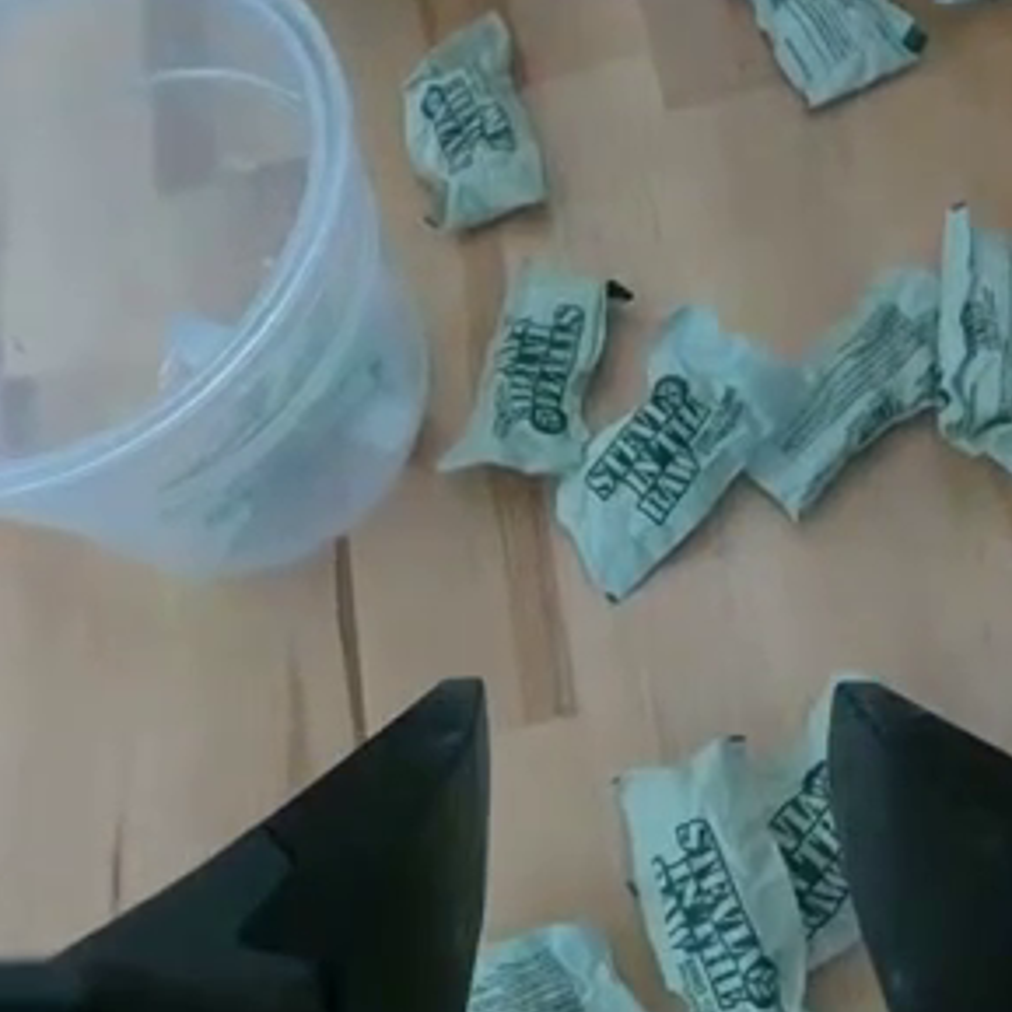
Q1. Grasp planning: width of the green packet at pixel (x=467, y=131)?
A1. 2.9 cm

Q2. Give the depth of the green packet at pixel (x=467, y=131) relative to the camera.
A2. 26.9 cm

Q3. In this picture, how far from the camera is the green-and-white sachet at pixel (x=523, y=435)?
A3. 23.4 cm

